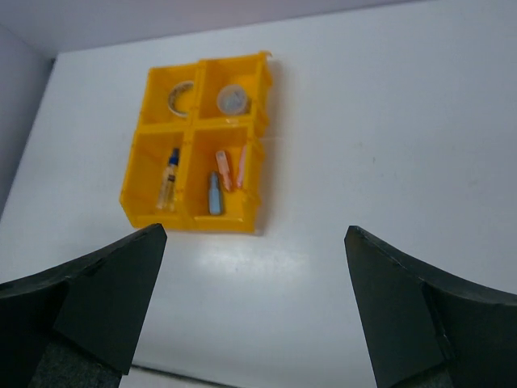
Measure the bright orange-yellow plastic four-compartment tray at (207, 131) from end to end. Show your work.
True span ≈ 31.6 cm
Opposite edges: (189, 230), (200, 60)
Apparent span = √((200 − 189)² + (230 − 60)²) = 170 px
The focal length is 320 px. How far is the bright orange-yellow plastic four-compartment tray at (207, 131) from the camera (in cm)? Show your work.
Depth = focal length × true span ÷ apparent span = 320 × 31.6 ÷ 170 = 59.5 cm
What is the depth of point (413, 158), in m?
0.509
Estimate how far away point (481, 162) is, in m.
0.477
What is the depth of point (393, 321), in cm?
9.4
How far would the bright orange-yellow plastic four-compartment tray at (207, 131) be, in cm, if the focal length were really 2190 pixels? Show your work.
Depth = focal length × true span ÷ apparent span = 2190 × 31.6 ÷ 170 = 407.1 cm
